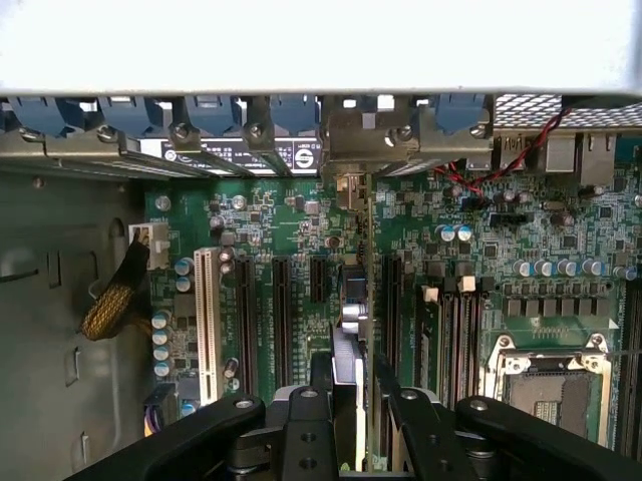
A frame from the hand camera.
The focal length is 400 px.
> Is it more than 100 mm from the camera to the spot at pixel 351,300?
Yes
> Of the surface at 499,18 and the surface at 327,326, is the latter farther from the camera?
Yes
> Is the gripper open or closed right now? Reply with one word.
Closed
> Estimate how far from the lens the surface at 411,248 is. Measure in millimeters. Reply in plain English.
223 mm from the camera.
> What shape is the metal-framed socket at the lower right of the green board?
Roughly rectangular
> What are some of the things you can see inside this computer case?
Green circuit board, expansion slots, cables, capacitors, metal brackets
